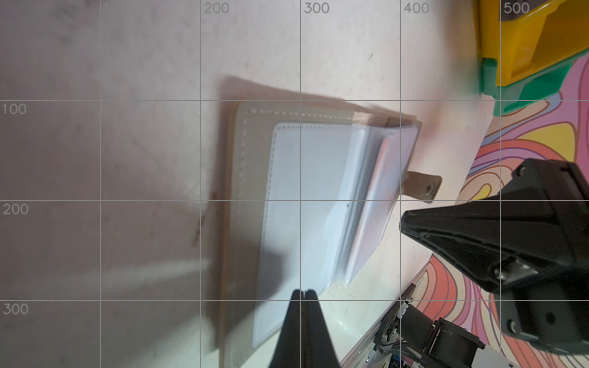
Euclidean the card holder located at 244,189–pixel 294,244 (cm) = 4
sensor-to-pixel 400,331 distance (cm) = 44
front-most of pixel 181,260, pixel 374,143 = pixel 181,260
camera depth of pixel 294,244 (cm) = 10
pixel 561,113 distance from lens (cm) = 52
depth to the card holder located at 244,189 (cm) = 7
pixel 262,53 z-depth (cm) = 6
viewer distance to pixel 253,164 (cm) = 7
